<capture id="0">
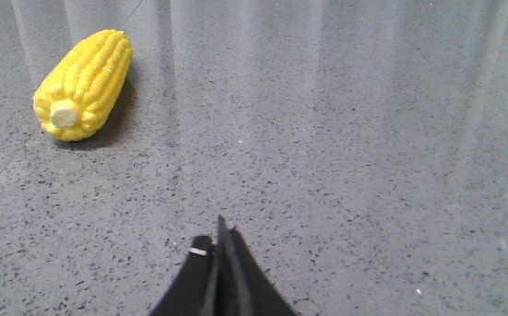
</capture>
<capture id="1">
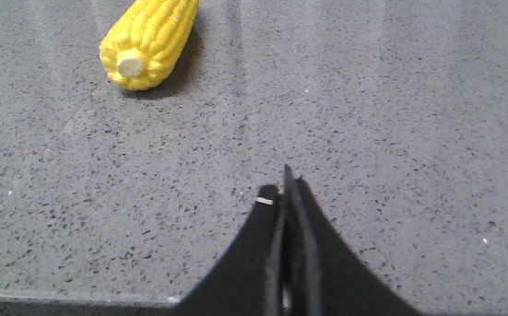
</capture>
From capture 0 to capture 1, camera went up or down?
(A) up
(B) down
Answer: B
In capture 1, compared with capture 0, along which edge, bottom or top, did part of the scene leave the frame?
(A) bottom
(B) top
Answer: B
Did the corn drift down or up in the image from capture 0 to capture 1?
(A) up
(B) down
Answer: A
